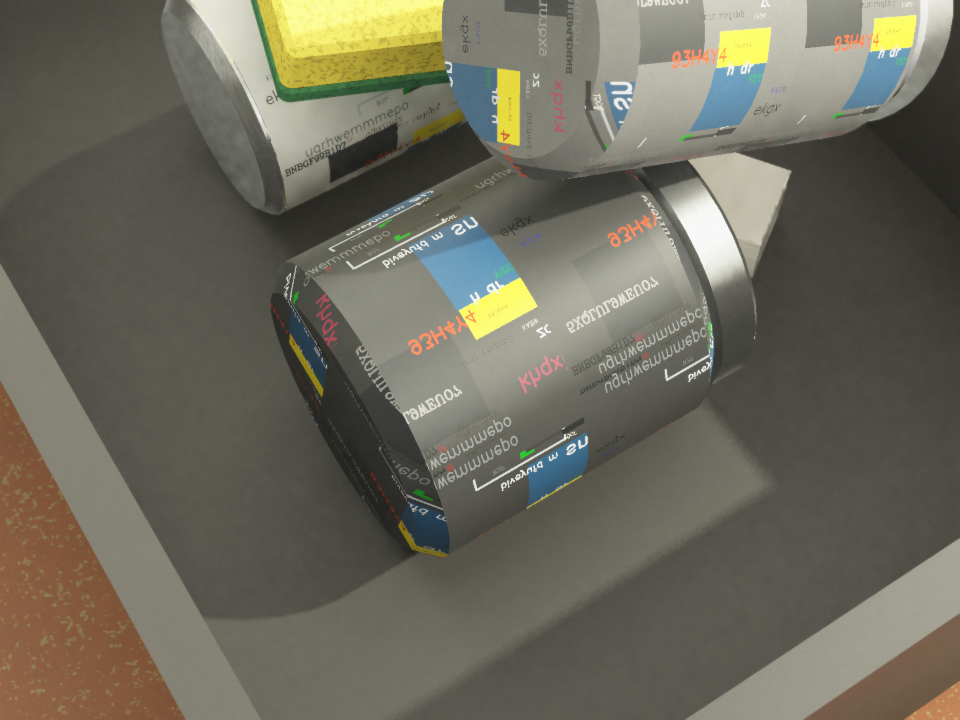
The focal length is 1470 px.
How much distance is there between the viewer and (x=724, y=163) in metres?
0.460

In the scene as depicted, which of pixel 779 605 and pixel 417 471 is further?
pixel 779 605

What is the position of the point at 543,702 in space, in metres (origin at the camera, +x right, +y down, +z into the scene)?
(0.017, 0.093, 0.399)

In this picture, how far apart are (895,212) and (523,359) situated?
0.597ft

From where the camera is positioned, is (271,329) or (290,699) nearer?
(290,699)

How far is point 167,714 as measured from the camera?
40.0cm

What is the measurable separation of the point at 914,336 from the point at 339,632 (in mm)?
200

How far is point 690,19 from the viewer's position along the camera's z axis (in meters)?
0.320

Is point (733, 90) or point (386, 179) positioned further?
point (386, 179)

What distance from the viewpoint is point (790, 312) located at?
462 mm

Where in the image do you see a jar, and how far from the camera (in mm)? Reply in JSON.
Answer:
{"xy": [511, 337], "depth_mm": 359}

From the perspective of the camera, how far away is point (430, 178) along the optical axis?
0.488 m

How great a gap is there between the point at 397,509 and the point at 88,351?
0.130 m

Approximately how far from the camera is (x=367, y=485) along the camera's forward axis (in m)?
0.403

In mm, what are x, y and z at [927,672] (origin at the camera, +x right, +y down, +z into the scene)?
(104, 73, 341)

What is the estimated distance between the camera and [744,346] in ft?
1.307

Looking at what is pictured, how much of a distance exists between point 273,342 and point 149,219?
0.210ft

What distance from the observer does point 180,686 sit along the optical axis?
281 mm
